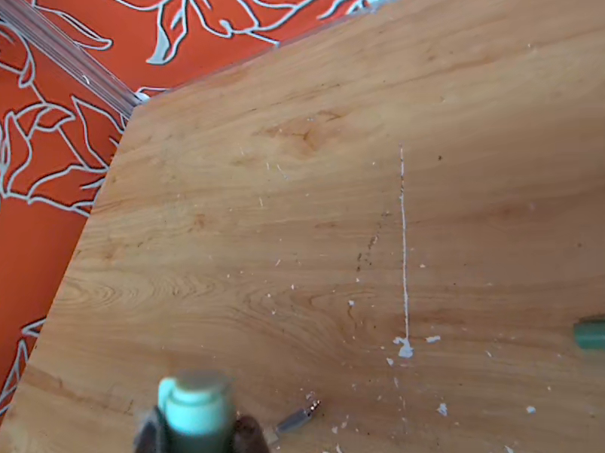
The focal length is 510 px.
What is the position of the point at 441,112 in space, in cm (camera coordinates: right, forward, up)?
(11.8, 47.2, 9.7)

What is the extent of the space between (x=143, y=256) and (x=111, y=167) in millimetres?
251

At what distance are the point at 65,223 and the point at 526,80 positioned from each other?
0.69m

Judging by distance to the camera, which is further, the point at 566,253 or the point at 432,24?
the point at 432,24

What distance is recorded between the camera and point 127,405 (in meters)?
0.54

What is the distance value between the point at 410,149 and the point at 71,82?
634mm

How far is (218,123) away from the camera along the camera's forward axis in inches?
27.00

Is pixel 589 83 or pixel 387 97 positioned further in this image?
pixel 387 97

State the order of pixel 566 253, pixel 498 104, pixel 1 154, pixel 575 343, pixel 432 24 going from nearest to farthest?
pixel 575 343, pixel 566 253, pixel 498 104, pixel 432 24, pixel 1 154

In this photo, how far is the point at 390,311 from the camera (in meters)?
0.42

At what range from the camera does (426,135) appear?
0.47 meters

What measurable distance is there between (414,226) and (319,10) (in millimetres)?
342

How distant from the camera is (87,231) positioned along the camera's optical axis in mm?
770

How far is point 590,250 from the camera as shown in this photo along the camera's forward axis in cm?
36.1

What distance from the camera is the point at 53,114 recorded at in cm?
79.2

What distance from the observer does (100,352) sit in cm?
60.7

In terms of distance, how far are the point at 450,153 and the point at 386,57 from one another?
0.15 m

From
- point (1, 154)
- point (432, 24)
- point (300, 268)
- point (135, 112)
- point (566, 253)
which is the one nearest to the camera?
point (566, 253)

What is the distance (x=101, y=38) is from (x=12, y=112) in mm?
186

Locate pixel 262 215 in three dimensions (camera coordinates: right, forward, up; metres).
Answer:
(-0.047, 0.549, 0.013)

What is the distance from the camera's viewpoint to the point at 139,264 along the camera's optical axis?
2.118ft

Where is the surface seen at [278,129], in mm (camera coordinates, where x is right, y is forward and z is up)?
(-32, 599, 109)

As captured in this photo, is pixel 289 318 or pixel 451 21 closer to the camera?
pixel 289 318
